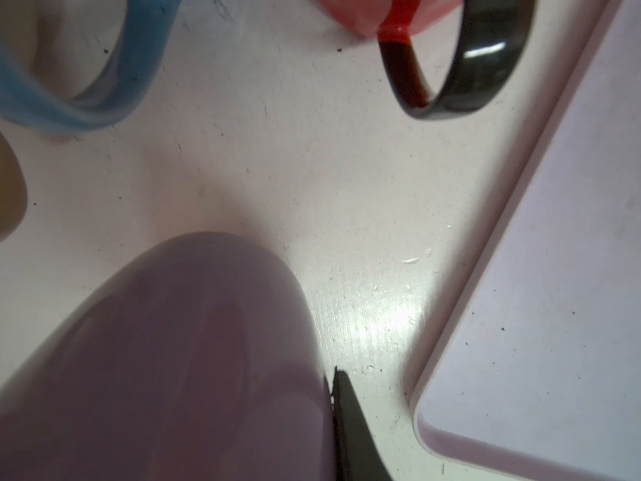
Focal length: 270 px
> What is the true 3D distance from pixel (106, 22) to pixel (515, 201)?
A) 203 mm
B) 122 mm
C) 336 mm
A)
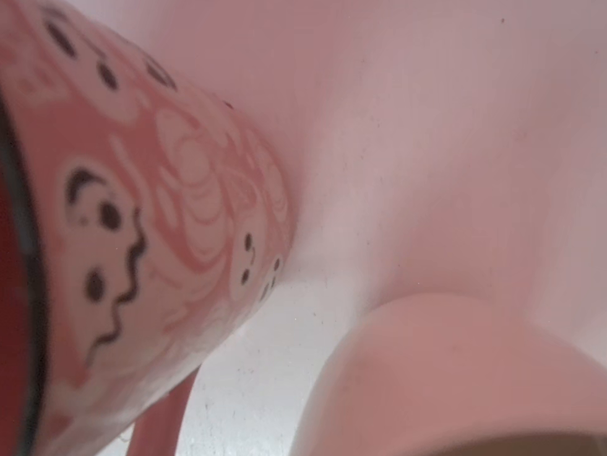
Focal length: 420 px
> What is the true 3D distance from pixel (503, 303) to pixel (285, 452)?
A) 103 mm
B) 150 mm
A)
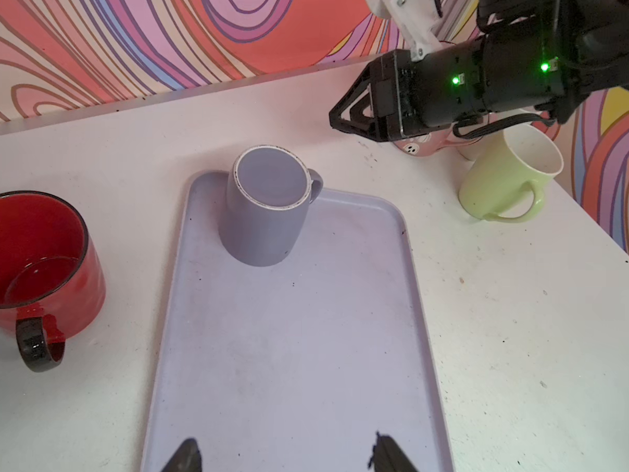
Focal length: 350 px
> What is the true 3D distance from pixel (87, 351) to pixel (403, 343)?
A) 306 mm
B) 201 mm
A)
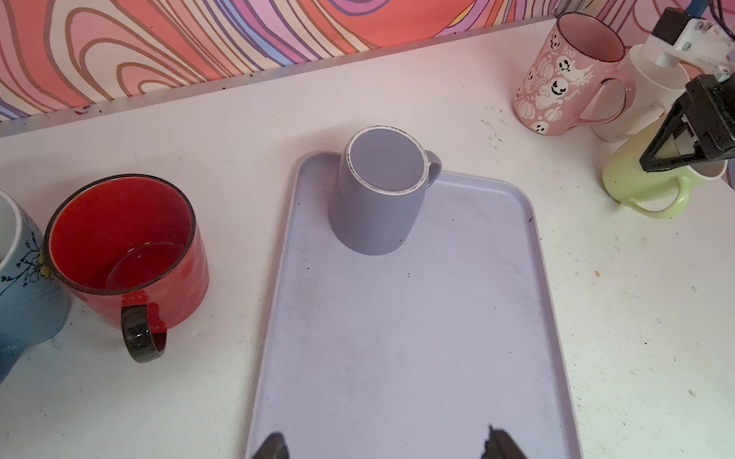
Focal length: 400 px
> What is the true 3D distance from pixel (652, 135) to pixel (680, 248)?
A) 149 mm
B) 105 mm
A)
